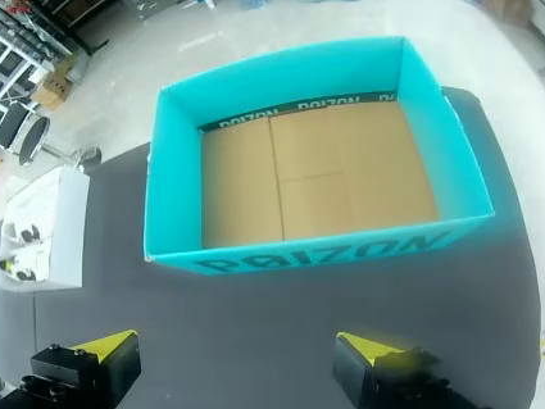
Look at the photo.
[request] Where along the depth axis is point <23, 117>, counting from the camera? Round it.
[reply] About 48 inches from the camera.
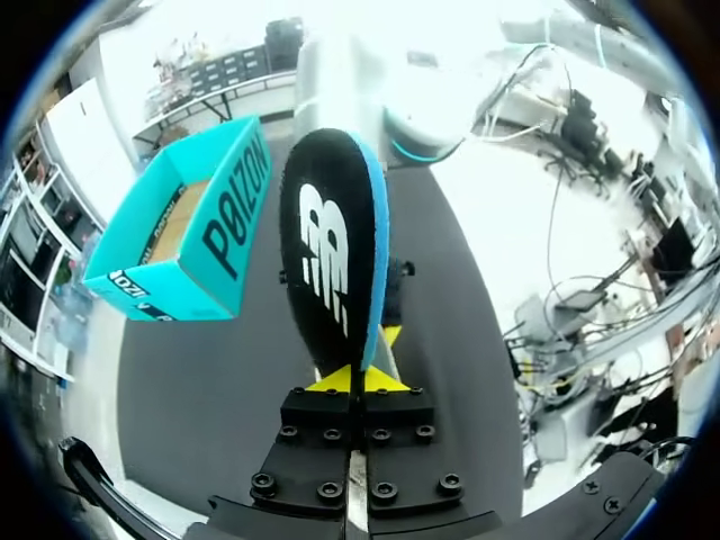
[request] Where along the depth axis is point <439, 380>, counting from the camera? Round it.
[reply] About 11 inches from the camera.
